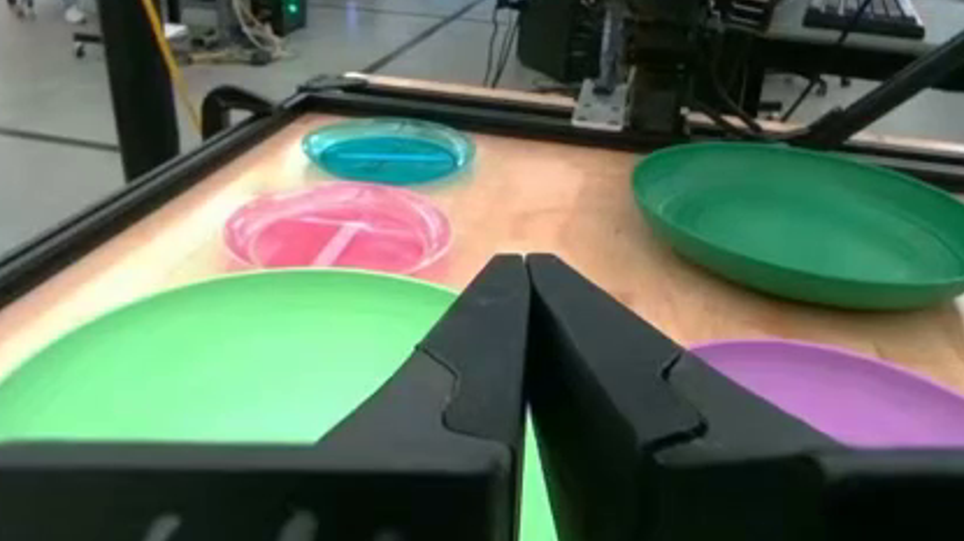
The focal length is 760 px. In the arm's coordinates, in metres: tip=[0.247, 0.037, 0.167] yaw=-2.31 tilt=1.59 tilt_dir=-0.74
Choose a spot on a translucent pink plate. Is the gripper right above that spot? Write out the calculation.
Translucent pink plate: at (337, 224)
Where the gripper would land: below the image
Offset right in the image ~ -0.089 m
Offset up in the image ~ 0.402 m
Image right, in the arm's axes = (cos(yaw), sin(yaw)) = (cos(-2.31), sin(-2.31)) = (-0.674, -0.739)
Image up, in the arm's axes = (-sin(yaw), cos(yaw)) = (0.739, -0.674)
Move = offset right * image right + offset up * image up = -0.089 * (-0.674, -0.739) + 0.402 * (0.739, -0.674) = (0.357, -0.205) m
Target = tip + move = (0.247, 0.037) + (0.357, -0.205) = (0.604, -0.168) m
Length of the move = sqrt(0.357**2 + (-0.205)**2) = 0.412 m
Lined up (within 0.02 m)? 0.412 >= 0.02, so no
